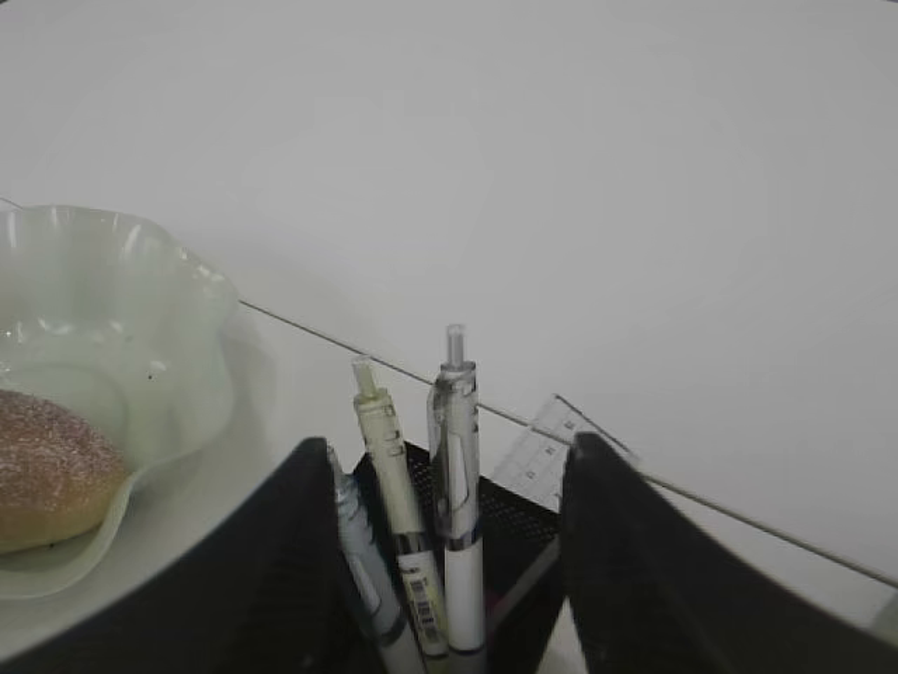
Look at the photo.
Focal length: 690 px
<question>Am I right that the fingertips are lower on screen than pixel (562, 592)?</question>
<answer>No.</answer>
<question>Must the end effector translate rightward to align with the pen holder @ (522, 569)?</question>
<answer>Yes.</answer>
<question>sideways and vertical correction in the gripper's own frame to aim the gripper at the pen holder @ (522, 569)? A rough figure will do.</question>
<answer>It's 2 centimeters to the right and 9 centimeters down.</answer>
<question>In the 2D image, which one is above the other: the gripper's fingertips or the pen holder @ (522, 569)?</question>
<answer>In the 2D image, the gripper's fingertips are above the pen holder @ (522, 569).</answer>
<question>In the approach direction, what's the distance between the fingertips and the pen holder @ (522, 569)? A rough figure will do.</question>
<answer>6 centimeters in the pointing direction.</answer>
